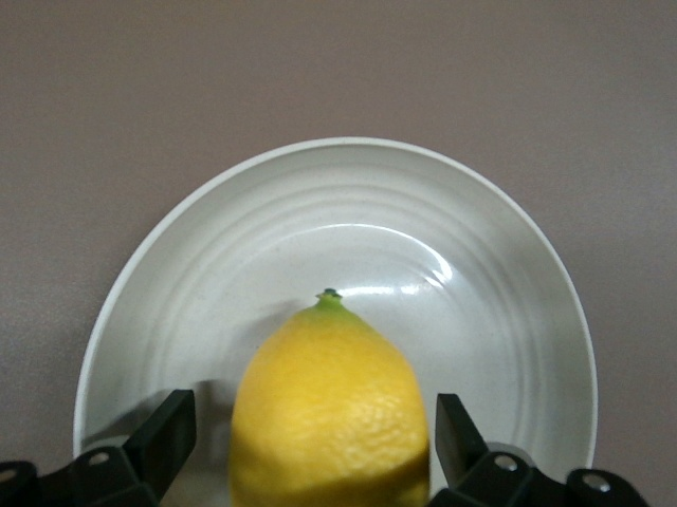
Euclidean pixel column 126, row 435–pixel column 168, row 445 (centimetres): 1.6
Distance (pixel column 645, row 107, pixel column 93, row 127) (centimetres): 28.6
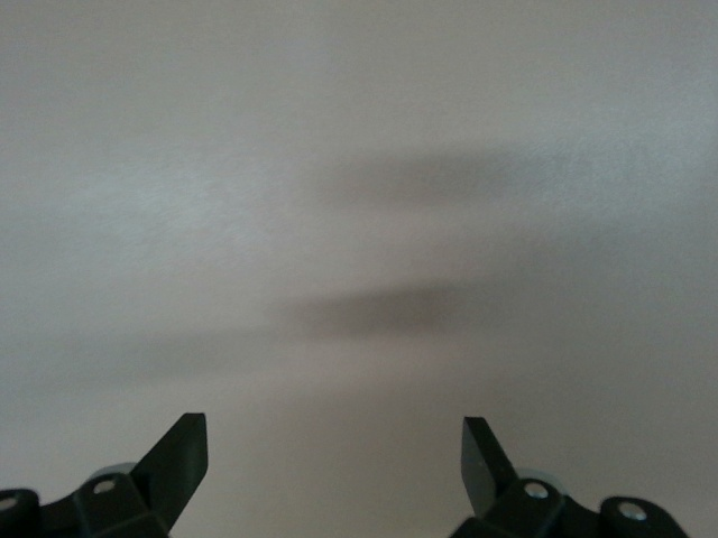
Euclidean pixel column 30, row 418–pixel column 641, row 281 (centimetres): 43.4
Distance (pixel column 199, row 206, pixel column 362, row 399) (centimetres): 17.1
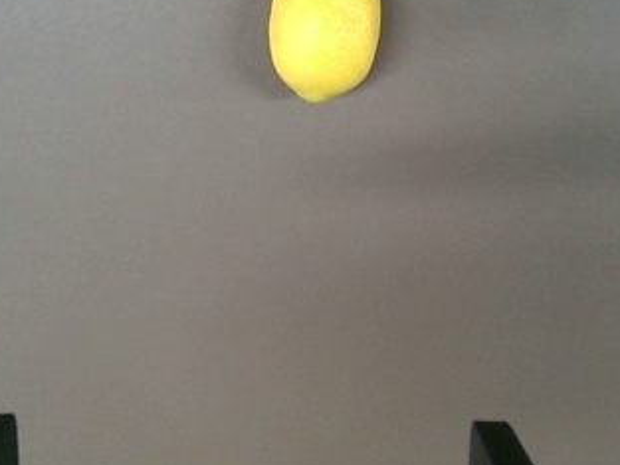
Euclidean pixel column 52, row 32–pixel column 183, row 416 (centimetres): 27.7
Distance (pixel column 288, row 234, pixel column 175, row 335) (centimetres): 10.7
